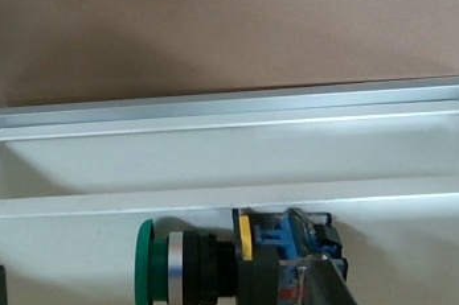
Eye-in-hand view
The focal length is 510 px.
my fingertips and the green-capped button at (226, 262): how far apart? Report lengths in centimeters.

About 3.4 centimeters.

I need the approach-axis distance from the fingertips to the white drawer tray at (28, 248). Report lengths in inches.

About 1.9 inches.

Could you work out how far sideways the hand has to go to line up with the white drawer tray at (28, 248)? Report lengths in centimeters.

Left by 5.8 centimeters.

